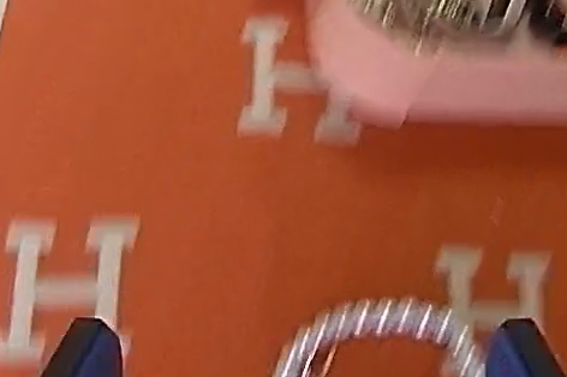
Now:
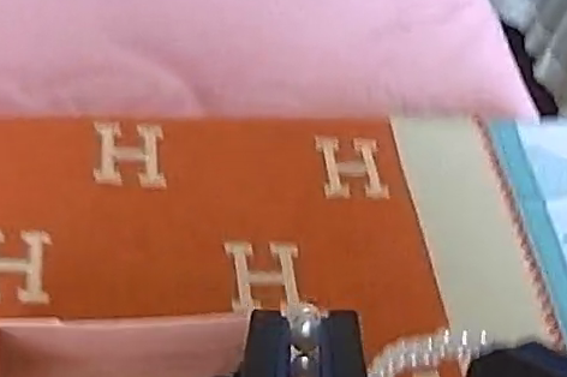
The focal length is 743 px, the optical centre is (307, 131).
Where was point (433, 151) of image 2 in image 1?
out of view
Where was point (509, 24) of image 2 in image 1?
out of view
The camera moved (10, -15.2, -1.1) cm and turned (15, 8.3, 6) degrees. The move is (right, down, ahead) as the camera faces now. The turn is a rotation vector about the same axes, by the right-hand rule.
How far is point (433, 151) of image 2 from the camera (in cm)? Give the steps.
Match in image 1: out of view, so can't triangulate
Depth ≈ 53.9 cm
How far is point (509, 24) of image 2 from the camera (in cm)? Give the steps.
Match in image 1: out of view, so can't triangulate
Depth ≈ 174.4 cm
